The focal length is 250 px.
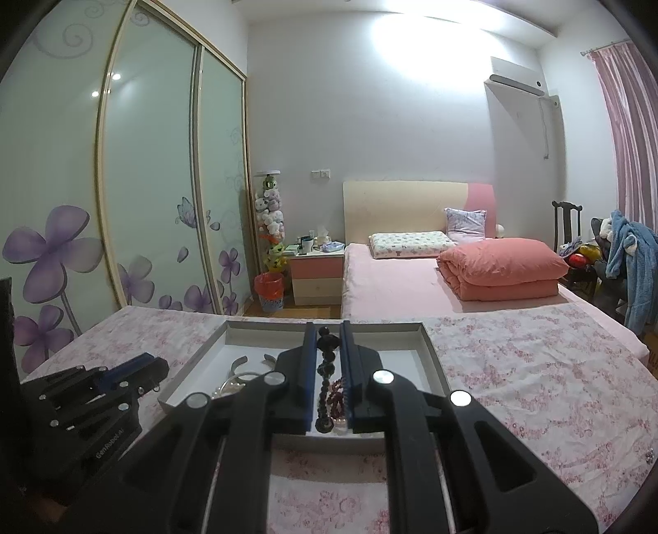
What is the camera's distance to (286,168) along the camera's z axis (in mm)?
2183

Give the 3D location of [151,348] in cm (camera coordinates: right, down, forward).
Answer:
(-32.5, 14.8, 36.8)

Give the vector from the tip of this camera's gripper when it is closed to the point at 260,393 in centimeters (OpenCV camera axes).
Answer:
(-2.2, 0.1, -6.1)

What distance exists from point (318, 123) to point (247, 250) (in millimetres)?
1344

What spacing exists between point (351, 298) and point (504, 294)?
2.622ft

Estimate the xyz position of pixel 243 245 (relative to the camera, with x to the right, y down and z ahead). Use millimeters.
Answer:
(-752, -201, 2161)

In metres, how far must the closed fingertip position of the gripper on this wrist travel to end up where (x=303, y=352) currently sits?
0.04

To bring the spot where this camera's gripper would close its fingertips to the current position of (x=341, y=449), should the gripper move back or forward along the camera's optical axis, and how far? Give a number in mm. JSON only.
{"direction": "forward", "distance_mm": 62}

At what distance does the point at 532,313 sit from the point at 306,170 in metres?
2.13

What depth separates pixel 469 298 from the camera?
1.11m

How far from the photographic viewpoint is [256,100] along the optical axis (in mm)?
1999

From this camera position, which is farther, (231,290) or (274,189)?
(274,189)

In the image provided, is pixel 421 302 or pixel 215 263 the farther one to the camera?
pixel 215 263

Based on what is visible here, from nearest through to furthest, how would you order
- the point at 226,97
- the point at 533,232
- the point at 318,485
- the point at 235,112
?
1. the point at 318,485
2. the point at 226,97
3. the point at 235,112
4. the point at 533,232

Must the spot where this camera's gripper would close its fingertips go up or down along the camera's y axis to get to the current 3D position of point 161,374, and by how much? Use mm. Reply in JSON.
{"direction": "down", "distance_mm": 44}

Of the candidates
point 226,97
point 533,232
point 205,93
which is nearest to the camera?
point 205,93

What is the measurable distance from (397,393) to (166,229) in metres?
1.47

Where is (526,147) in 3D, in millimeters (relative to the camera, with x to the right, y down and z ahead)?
(2111, -1287, 1836)

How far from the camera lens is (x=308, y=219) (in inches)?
90.53

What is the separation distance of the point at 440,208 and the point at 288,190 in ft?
4.58

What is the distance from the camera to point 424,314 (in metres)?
1.05

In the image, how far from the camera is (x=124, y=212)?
2.804ft

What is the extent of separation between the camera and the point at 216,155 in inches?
64.56

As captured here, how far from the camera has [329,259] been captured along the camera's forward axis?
203.0 centimetres

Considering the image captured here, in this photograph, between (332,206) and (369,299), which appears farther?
(332,206)

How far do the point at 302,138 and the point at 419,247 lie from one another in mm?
1408

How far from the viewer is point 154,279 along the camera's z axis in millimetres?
1079
